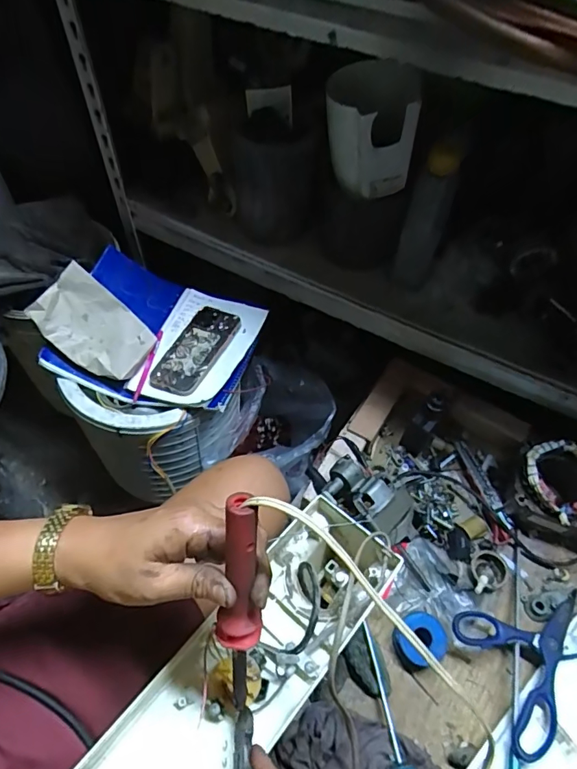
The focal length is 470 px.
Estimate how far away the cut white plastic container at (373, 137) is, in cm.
64.7
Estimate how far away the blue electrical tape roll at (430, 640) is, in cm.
53.2
